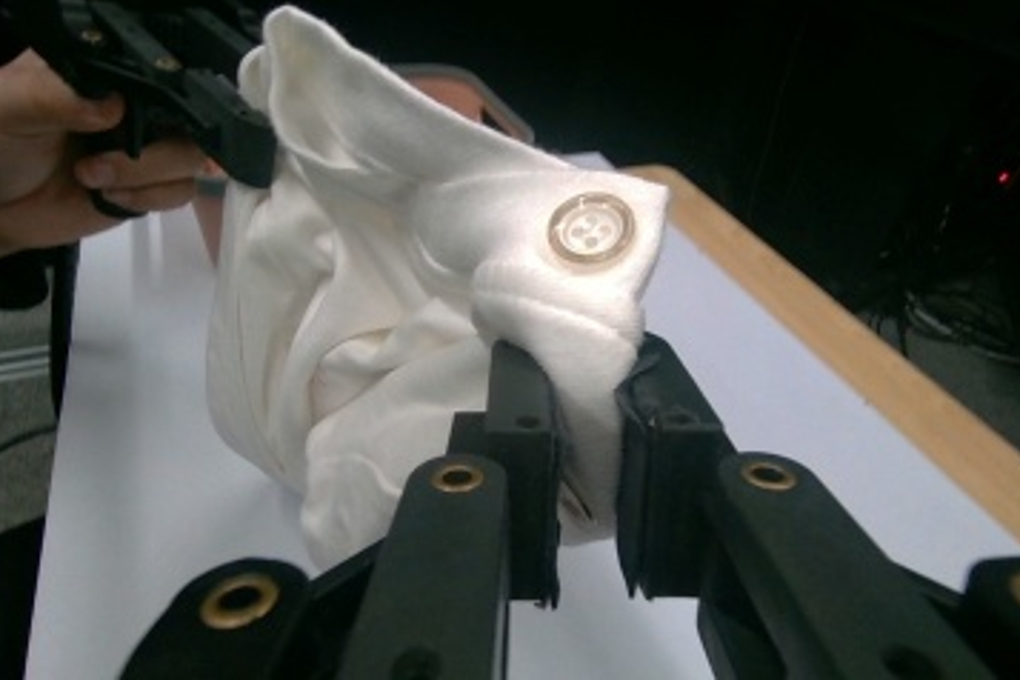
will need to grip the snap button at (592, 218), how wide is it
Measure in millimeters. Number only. 13
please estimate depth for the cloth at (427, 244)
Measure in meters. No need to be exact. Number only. 0.15
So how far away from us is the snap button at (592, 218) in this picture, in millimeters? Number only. 100
